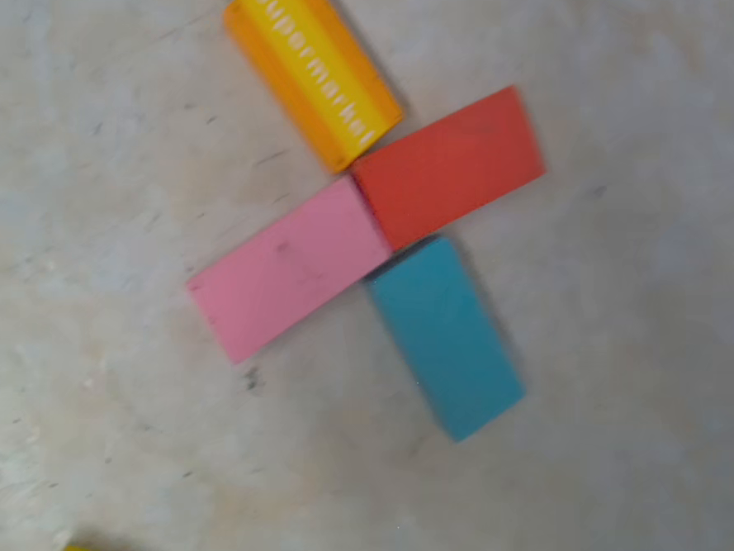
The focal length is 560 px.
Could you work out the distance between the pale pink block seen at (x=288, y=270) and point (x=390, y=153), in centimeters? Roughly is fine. 5 cm
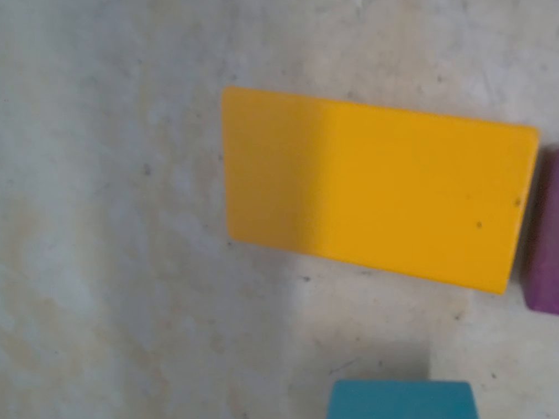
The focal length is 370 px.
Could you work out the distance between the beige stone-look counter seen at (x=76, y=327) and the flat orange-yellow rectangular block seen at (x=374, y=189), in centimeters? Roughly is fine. 11 cm
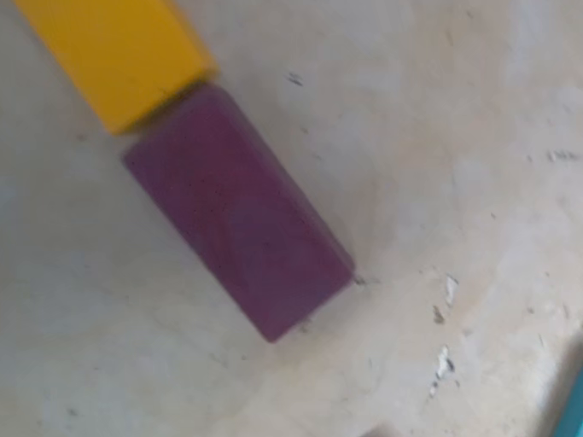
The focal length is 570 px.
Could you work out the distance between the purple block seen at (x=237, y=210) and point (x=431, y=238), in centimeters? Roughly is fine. 5 cm
